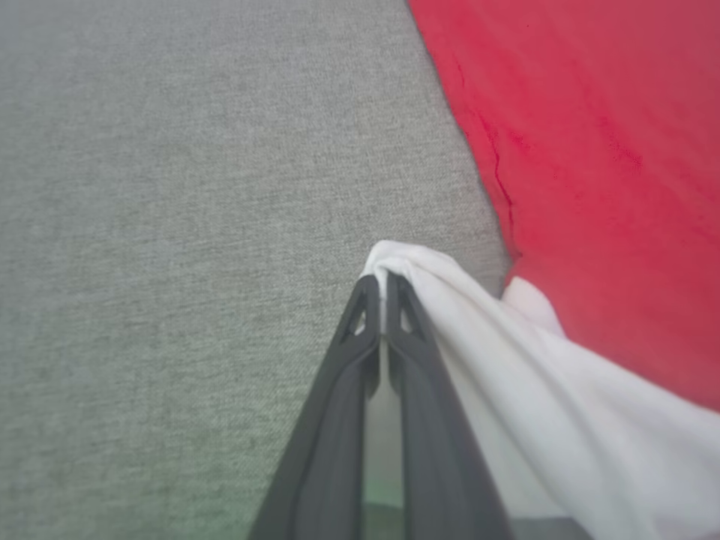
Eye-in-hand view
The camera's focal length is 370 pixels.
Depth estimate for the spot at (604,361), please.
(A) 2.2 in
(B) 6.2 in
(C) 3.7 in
(C)
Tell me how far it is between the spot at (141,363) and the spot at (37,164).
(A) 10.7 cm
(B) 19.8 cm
(A)
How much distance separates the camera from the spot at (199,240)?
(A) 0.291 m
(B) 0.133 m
(B)
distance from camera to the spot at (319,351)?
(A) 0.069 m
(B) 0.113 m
(B)
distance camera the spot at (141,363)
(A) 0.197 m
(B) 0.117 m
(B)
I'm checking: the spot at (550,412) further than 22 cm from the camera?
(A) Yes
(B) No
(B)
